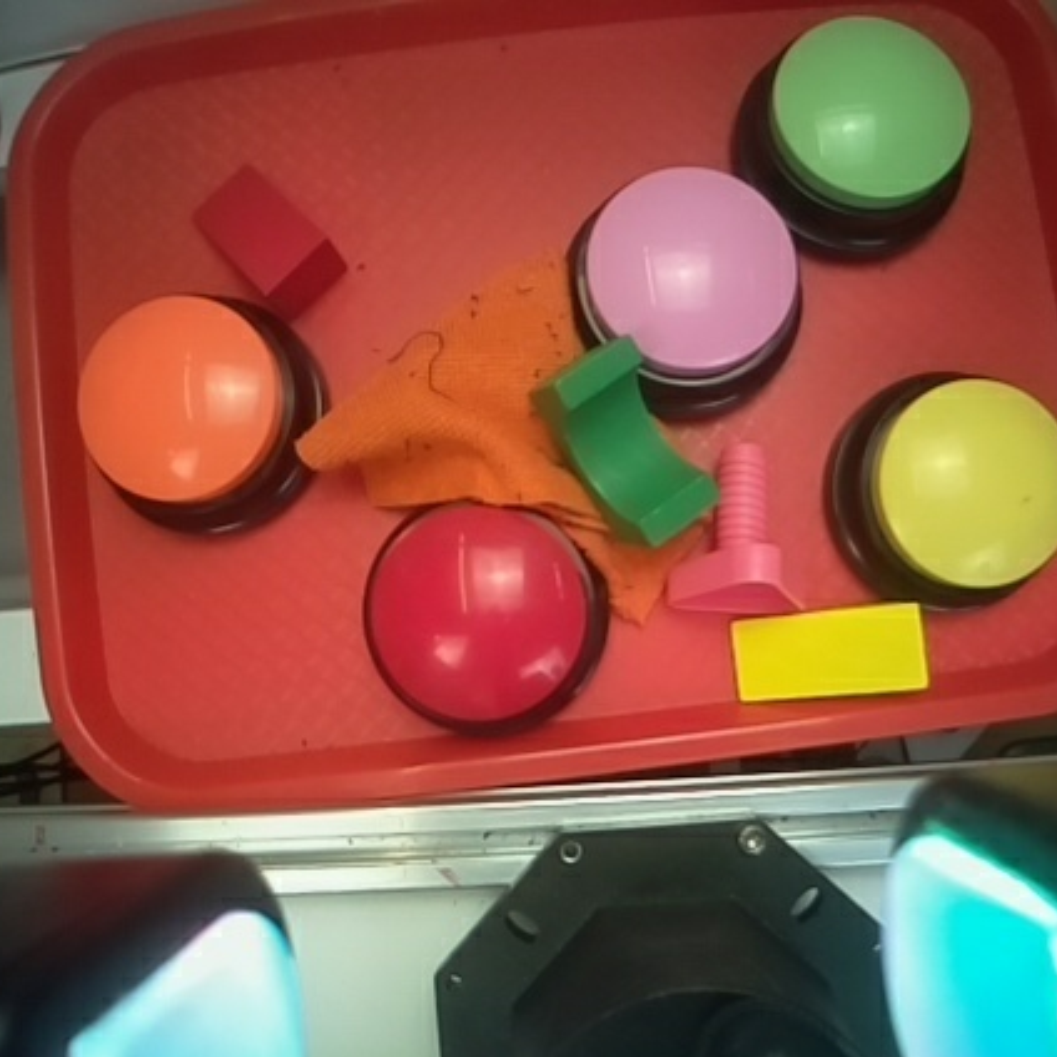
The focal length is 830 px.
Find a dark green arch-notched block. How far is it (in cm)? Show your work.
Location: (621, 442)
Opposite edges: (575, 359), (679, 533)
Span in pixels = sqrt((679 - 575)^2 + (533 - 359)^2) = 203 px
Physical span ≈ 6.2 cm
Depth = focal length * physical span / span in pixels = 830 * 6.2 / 203 = 25.3 cm
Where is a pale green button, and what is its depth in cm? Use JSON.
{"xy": [866, 113], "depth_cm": 27.7}
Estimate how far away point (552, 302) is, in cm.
27.9
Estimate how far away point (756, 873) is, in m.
0.268
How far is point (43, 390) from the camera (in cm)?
29.2
